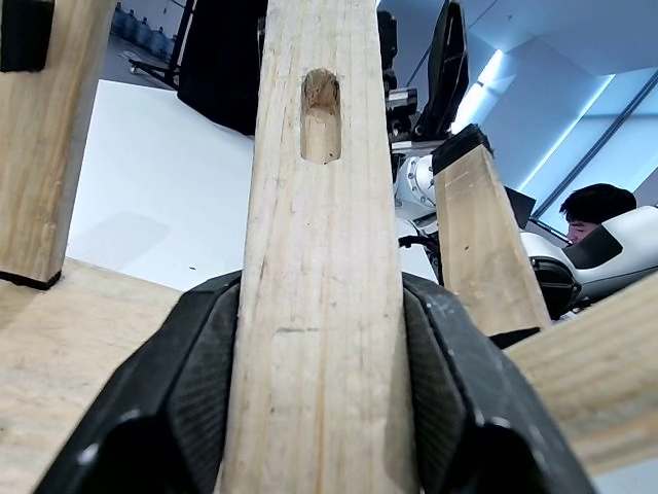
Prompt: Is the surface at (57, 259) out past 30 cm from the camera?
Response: No

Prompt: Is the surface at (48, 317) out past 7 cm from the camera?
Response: Yes

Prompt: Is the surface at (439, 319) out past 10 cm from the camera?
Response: No

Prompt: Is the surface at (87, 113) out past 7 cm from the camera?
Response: Yes

